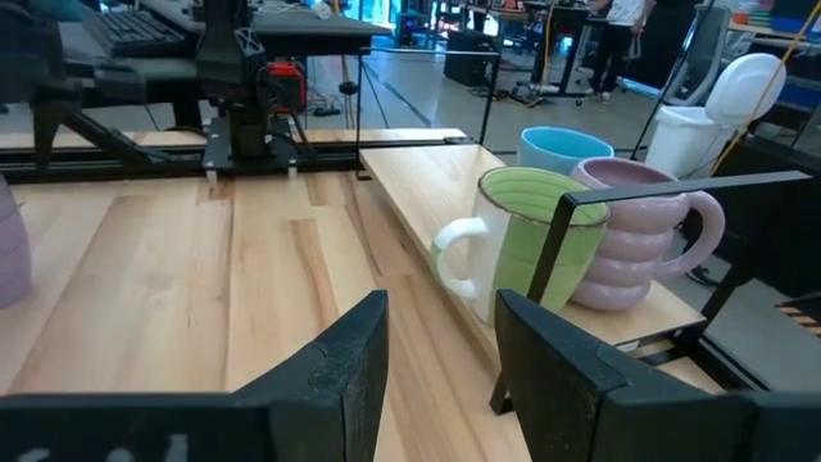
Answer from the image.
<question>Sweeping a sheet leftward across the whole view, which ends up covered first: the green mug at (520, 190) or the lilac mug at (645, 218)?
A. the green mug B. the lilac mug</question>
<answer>B</answer>
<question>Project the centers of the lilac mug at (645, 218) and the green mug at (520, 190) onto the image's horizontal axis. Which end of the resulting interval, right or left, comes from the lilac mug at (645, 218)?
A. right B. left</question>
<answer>A</answer>
